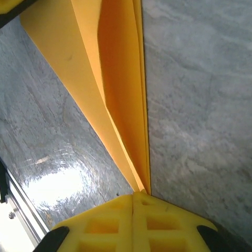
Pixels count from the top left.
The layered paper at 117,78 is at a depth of 8.0 cm.
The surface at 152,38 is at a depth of 7.1 cm.
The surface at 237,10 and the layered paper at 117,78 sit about 4.4 cm from each other.
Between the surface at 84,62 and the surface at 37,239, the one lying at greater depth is the surface at 37,239.
